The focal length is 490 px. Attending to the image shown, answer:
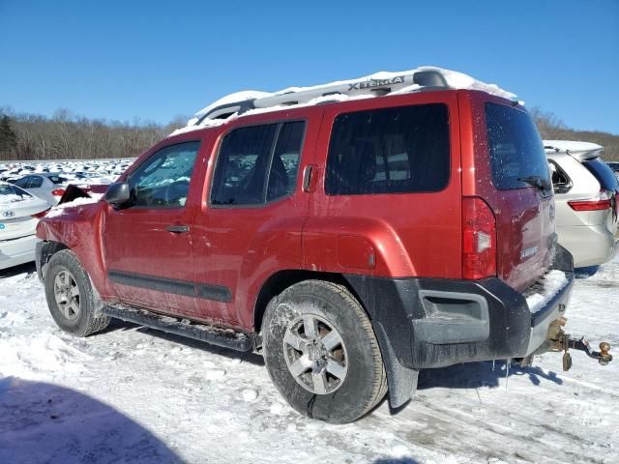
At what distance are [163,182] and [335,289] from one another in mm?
1927

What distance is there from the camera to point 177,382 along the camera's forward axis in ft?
12.4

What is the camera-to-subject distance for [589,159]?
6293mm

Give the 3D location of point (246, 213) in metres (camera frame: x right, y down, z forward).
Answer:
(-0.43, -0.13, 3.36)

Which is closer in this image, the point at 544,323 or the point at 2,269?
the point at 544,323

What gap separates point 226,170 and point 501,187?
1.92 meters

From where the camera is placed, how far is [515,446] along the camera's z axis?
2.82 m

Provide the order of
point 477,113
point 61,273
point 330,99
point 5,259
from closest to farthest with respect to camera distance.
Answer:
1. point 477,113
2. point 330,99
3. point 61,273
4. point 5,259

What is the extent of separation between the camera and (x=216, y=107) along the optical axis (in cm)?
418

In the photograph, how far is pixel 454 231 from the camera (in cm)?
254

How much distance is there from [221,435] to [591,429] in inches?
88.1

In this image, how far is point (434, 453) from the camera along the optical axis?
8.99ft

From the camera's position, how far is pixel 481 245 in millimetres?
2525

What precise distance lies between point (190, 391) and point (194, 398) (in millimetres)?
127

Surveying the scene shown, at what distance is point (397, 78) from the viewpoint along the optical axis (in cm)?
307

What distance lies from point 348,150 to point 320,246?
0.62 m

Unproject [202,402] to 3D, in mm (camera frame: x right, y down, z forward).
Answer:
(-737, 1177, 3408)

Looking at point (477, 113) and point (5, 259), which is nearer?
point (477, 113)

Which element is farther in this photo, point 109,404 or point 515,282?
point 109,404

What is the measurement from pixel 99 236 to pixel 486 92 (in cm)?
347

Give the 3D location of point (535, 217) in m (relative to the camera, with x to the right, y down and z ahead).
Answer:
(1.40, -0.09, 3.05)

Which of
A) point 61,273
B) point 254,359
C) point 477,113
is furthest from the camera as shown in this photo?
point 61,273

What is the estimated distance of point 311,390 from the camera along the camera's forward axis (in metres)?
3.09
